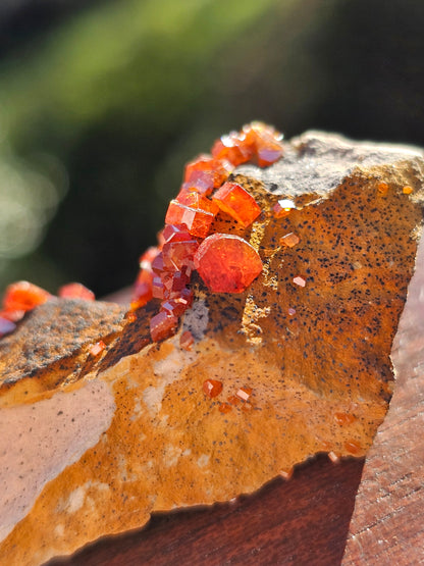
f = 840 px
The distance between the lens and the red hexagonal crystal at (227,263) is 69 mm.
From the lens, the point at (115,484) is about 73 mm away.
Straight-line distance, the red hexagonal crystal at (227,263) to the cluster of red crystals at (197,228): 5 mm.
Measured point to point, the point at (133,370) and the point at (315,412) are 17 mm apart.
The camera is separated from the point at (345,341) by 72 mm.
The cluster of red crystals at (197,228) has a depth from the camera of 72 mm.
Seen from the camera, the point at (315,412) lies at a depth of 75 mm.
